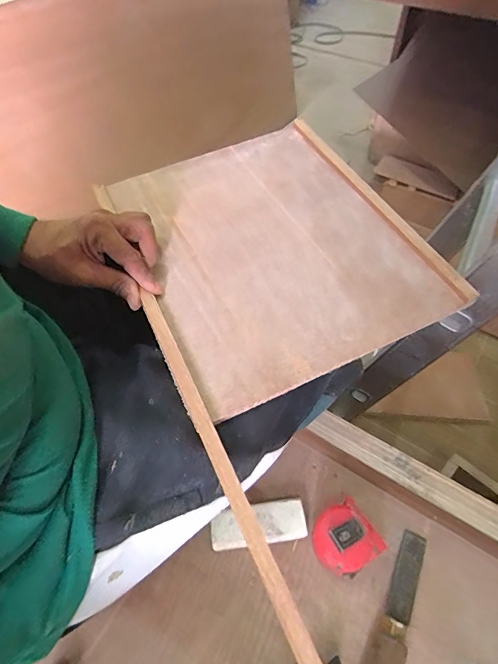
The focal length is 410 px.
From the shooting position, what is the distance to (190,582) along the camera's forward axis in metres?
0.427

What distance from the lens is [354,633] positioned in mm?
401

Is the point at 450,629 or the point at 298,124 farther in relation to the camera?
the point at 298,124

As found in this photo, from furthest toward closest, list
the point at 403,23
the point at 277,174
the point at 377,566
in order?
the point at 403,23 > the point at 277,174 > the point at 377,566

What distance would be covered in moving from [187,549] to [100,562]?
0.141 m

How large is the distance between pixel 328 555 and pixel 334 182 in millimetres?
446

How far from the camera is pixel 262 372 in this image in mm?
396

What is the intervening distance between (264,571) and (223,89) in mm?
1436

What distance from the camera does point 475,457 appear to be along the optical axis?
2.967 ft

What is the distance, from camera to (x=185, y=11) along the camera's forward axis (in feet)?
4.252

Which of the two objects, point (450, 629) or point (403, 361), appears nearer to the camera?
point (450, 629)

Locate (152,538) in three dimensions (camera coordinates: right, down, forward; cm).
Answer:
(-8.2, 17.4, 34.4)

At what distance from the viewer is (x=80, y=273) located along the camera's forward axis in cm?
43.0

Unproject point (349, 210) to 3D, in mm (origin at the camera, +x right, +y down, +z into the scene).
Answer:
(125, -151, 509)

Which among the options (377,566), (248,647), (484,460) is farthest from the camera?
(484,460)

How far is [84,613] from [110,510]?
0.307ft

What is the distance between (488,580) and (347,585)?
14.8 centimetres

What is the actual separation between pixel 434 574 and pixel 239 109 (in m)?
1.386

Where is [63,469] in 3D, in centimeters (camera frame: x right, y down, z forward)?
(-14.5, 10.8, 32.0)

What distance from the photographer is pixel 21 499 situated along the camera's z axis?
29.2 cm

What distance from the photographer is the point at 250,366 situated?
400 millimetres

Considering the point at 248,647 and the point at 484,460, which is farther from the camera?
the point at 484,460

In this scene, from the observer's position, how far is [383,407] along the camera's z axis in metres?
0.902
